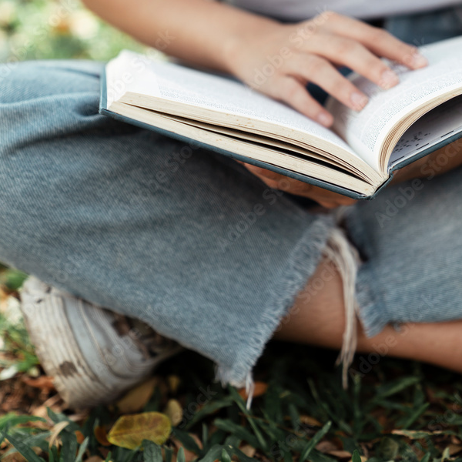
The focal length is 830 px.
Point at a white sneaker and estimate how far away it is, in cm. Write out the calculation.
Position in the image: (89, 346)
Opposite edges: (21, 307), (148, 375)
Size in the image = sqrt((148 - 21)**2 + (375 - 307)**2) = 144 px
Real size ~ 8.9 cm
Depth = focal length * real size / size in the image = 830 * 8.9 / 144 = 51.3 cm
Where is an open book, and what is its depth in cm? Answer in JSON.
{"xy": [366, 133], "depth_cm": 41.1}
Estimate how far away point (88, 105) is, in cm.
50.2
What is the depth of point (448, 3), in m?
0.60
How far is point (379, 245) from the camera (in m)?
0.55
